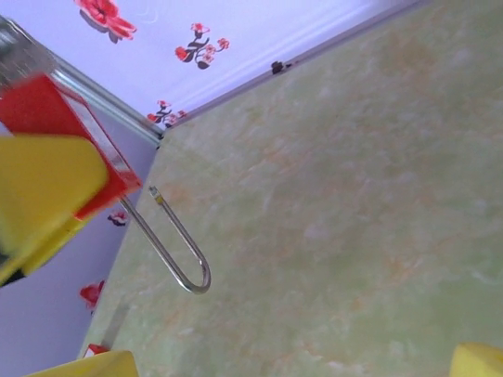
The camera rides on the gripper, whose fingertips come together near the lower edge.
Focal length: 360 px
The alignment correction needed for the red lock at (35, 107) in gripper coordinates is 0.082 m to the left and 0.058 m up.
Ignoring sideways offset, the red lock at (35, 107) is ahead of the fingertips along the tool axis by 0.049 m.
